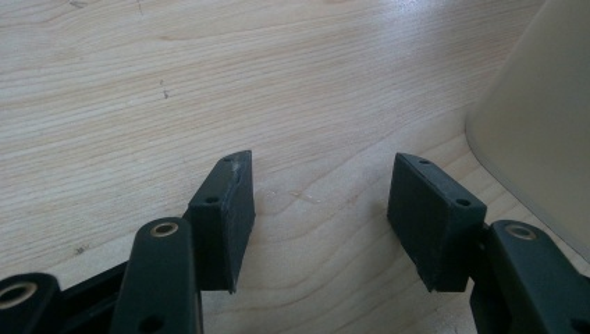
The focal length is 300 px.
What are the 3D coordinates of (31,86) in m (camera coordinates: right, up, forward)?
(-0.118, 0.036, 0.135)

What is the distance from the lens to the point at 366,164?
119 mm

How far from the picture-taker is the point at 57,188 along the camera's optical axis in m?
0.11

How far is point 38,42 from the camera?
0.15 meters

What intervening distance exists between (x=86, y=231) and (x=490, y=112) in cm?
15.3

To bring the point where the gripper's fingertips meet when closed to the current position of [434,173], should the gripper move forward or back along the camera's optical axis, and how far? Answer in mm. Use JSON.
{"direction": "back", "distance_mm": 31}

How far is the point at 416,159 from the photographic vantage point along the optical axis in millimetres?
89

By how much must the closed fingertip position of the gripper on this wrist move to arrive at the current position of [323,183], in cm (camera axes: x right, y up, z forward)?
(0.1, 0.0, 0.3)

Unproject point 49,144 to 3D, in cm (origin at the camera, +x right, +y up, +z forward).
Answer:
(-9.9, 0.9, 12.1)

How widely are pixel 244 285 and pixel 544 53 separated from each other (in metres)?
0.12

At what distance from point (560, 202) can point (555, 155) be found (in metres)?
0.02

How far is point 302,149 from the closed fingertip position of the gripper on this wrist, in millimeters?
18

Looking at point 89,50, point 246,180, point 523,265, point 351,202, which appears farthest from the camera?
point 89,50

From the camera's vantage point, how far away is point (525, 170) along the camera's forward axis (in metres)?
0.11

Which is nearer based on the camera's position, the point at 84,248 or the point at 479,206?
the point at 479,206

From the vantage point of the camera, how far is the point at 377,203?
4.38 inches

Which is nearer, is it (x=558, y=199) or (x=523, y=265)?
(x=523, y=265)

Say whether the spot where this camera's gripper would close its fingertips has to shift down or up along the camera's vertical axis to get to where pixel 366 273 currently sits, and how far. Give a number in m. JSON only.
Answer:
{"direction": "down", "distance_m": 0.029}

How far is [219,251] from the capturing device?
7.1 centimetres

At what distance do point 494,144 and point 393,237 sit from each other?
0.179 feet

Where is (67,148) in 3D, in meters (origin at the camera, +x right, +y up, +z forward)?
(-0.091, 0.007, 0.120)

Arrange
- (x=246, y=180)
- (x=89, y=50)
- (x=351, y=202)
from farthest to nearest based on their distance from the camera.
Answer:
1. (x=89, y=50)
2. (x=351, y=202)
3. (x=246, y=180)

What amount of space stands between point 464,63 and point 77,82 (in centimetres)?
18.4

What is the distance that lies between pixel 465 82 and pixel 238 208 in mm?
125

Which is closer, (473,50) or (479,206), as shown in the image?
(479,206)

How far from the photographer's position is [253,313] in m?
0.09

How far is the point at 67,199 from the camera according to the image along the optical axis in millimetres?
109
